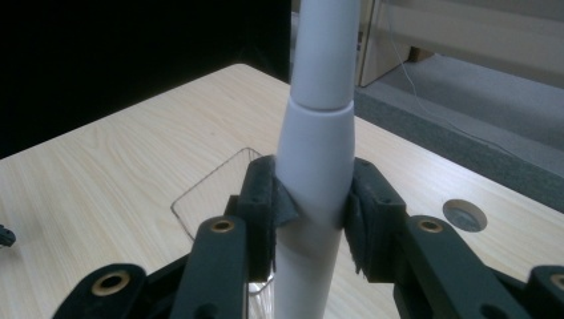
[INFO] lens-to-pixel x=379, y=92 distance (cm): 161.1
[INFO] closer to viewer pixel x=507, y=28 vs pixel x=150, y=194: pixel x=150, y=194
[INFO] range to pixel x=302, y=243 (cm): 9.7
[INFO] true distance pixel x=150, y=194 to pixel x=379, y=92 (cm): 148.5
